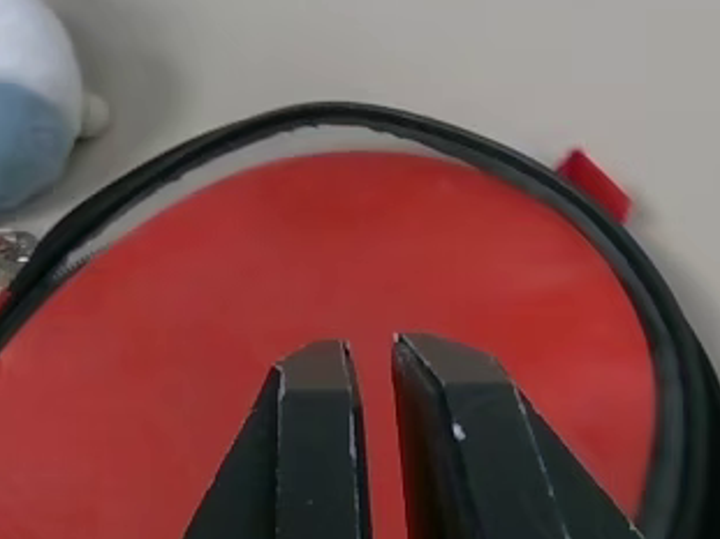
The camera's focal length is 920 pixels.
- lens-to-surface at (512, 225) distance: 21.9 centimeters.
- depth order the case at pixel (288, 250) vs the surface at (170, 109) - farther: The surface at (170, 109).
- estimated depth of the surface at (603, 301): 20.2 centimeters.
